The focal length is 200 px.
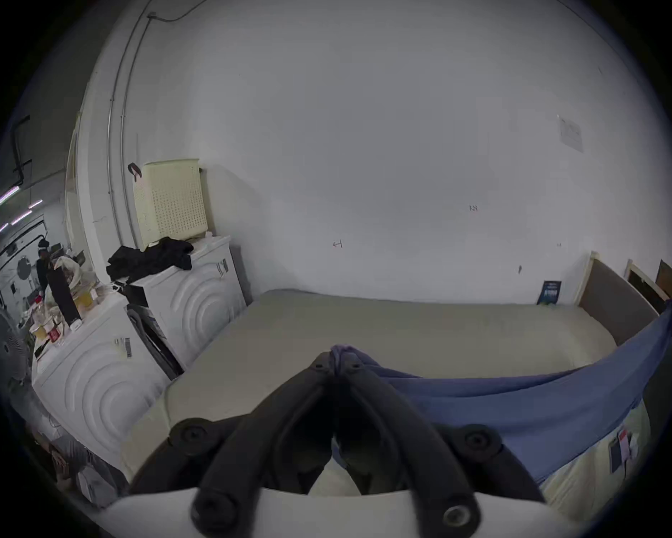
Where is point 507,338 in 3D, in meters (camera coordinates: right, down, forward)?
(0.708, 0.288, 0.607)

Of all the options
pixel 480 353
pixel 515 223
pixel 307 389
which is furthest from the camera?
pixel 515 223

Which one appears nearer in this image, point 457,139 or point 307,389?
point 307,389

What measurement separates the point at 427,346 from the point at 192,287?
3.376 feet

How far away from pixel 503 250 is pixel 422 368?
709 millimetres

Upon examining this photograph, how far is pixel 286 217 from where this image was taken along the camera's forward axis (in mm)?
1016

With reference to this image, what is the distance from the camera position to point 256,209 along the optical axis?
104.3 centimetres

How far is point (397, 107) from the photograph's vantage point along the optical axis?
665 mm

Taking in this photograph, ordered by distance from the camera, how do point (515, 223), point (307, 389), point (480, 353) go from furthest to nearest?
point (515, 223), point (480, 353), point (307, 389)

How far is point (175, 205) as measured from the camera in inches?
32.59

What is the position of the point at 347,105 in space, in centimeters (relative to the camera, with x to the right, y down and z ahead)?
(4.7, -72.8, 71.1)

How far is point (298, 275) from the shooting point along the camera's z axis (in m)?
1.14

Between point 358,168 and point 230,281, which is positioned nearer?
point 358,168

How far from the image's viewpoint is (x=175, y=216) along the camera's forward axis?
83.9 centimetres

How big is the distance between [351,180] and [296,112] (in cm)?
44.3

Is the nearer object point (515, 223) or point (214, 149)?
point (515, 223)

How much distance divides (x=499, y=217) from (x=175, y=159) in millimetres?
1653

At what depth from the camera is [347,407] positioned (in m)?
0.08

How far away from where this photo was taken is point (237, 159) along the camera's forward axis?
944 millimetres

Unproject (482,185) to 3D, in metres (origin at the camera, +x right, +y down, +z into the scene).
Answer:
(0.648, -0.374, 0.698)

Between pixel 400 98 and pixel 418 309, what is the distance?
37.75 inches

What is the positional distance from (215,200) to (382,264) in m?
1.07

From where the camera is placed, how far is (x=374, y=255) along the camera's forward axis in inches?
38.32
